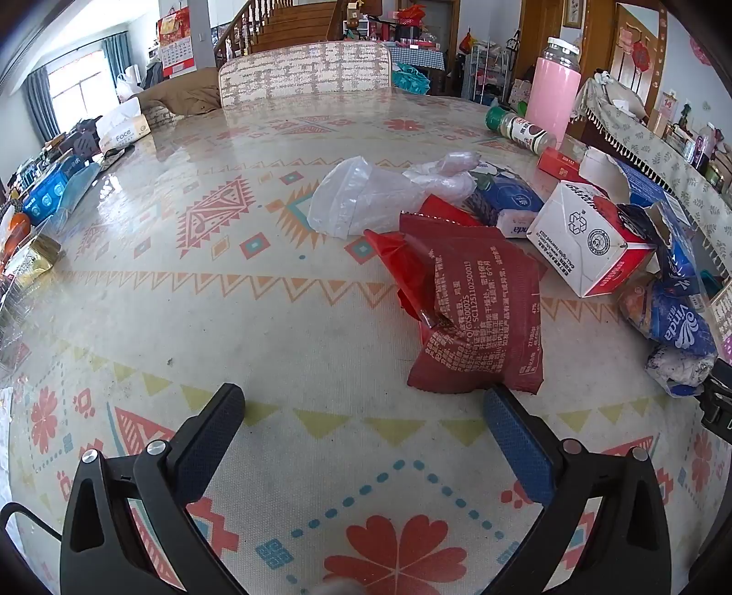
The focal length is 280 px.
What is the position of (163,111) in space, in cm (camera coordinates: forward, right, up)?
(47.4, -54.4, 52.0)

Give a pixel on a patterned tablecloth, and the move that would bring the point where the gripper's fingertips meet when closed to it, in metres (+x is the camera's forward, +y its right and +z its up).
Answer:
(238, 320), offset (0.007, -0.066, 0.026)

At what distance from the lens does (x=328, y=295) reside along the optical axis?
148mm

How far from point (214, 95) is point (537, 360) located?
2.571 ft

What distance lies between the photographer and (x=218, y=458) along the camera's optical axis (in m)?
0.079

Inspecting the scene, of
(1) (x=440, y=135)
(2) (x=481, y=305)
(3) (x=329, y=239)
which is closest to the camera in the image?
(2) (x=481, y=305)

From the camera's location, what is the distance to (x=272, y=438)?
104 mm

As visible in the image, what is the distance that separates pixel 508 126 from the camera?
0.289 m

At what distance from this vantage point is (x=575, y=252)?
0.373 feet

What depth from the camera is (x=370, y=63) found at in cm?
46.7

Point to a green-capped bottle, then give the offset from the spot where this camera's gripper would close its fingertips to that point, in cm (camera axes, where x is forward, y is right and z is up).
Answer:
(522, 130), offset (14.6, 20.8, 26.5)

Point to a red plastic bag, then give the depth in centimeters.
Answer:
(403, 270), 12.9 centimeters

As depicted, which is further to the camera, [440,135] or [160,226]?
[440,135]

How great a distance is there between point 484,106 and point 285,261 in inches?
22.18

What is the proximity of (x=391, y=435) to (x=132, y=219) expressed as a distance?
0.308 m

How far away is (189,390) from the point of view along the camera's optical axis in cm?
11.4

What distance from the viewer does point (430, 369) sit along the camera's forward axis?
0.352 feet

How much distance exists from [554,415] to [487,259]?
3.32 inches

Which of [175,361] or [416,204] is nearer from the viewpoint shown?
[175,361]

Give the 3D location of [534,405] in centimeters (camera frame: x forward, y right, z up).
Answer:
(11.0, 8.0, -4.8)
